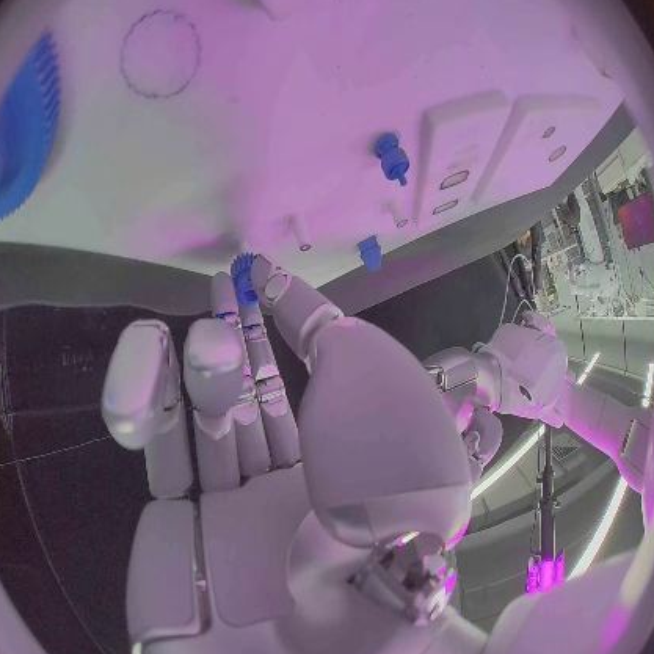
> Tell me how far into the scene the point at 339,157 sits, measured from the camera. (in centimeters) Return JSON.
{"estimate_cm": 9.7}
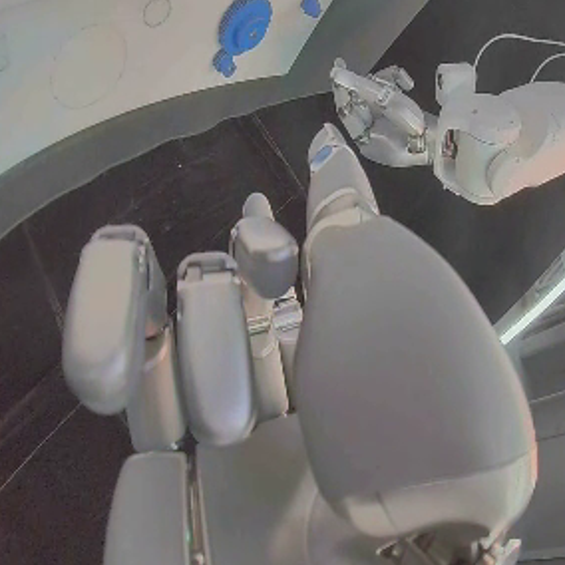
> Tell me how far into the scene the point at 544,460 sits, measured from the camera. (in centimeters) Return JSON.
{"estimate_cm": 163.0}
